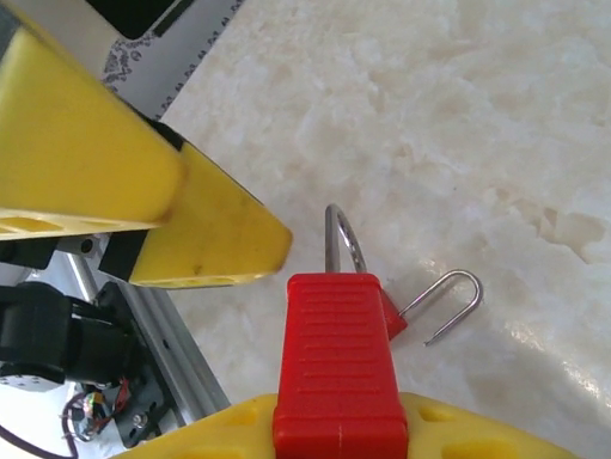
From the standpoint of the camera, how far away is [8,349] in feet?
1.299

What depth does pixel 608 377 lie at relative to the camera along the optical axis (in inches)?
9.95

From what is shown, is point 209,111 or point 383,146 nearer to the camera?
point 383,146

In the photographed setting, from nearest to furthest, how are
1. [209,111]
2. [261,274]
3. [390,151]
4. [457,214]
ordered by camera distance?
1. [261,274]
2. [457,214]
3. [390,151]
4. [209,111]

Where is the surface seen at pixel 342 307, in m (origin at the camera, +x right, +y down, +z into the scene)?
(0.007, 0.015, 0.092)

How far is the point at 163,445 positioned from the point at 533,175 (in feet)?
1.028

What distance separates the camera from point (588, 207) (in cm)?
29.0

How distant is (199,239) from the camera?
17.0cm

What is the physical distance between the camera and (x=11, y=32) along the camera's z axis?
0.087 metres

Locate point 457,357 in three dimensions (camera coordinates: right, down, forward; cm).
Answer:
(10.1, 8.6, 30.6)

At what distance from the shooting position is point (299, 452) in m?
0.068

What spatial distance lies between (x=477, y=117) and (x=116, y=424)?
17.69 inches

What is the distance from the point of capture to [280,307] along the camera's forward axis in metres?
0.412

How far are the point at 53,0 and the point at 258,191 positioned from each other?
0.331m

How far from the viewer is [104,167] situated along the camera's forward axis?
9.0 centimetres

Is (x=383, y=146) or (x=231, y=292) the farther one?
(x=231, y=292)

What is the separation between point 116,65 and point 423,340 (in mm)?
572

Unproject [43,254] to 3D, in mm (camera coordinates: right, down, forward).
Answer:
(-90, 9, 164)

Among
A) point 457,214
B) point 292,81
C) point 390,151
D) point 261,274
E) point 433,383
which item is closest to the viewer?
point 261,274

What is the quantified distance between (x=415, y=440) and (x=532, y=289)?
0.843 feet

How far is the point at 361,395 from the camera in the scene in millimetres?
72

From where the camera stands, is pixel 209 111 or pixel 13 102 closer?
pixel 13 102

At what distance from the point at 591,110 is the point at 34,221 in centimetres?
33.7
